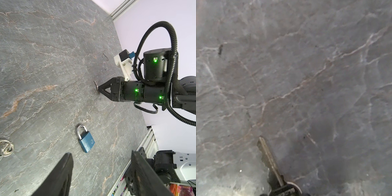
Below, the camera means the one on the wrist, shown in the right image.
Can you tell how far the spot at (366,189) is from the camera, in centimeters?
9.8
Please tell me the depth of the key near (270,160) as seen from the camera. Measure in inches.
3.9
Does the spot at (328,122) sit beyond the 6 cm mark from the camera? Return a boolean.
True
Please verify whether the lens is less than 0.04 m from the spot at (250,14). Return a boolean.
False
